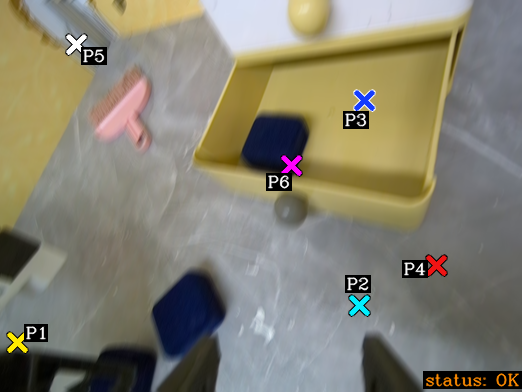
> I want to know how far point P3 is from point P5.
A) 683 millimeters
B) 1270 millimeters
A) 683 millimeters
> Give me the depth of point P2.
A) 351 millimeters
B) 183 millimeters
B) 183 millimeters
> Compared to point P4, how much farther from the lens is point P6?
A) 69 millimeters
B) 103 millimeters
A) 69 millimeters
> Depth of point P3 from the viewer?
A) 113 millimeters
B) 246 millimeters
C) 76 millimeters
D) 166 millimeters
B) 246 millimeters
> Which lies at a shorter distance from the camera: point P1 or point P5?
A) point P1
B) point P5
A) point P1
